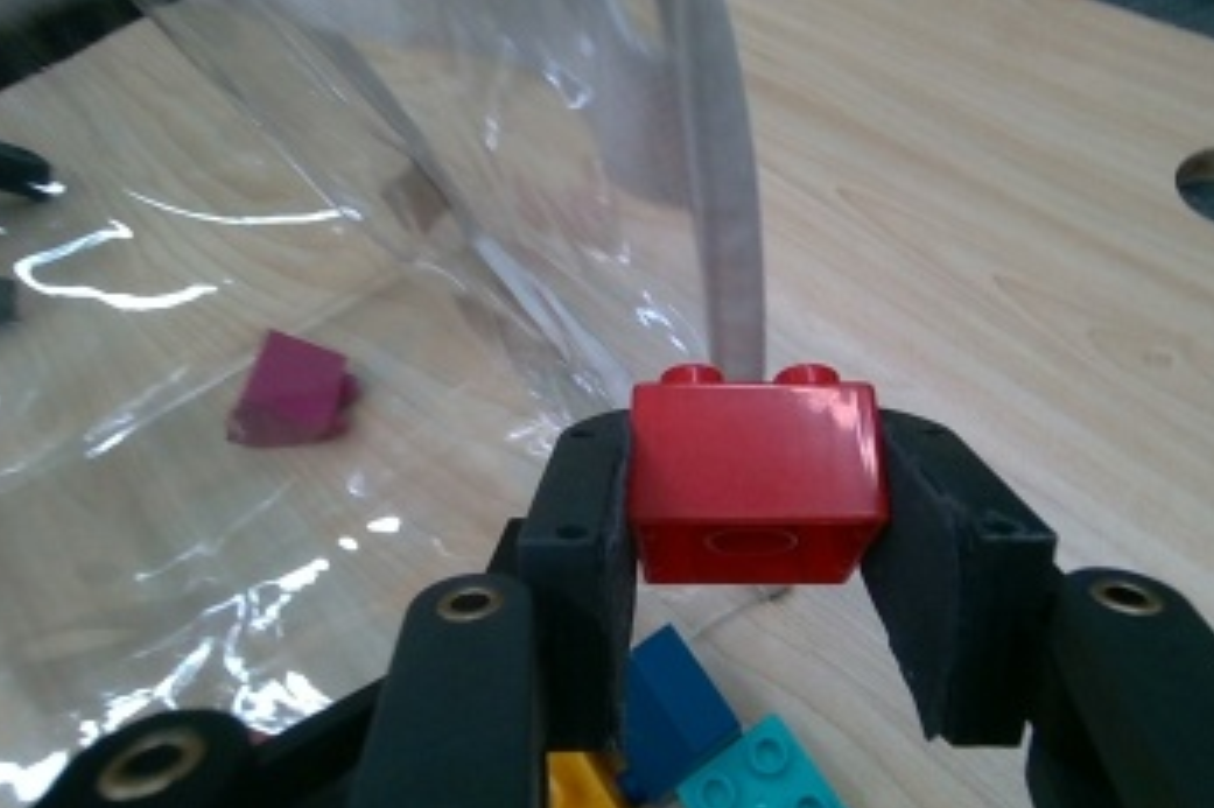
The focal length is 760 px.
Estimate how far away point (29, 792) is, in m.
0.221
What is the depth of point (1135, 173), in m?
0.306
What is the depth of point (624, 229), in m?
0.319
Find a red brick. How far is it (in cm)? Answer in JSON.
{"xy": [753, 480], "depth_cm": 9.5}
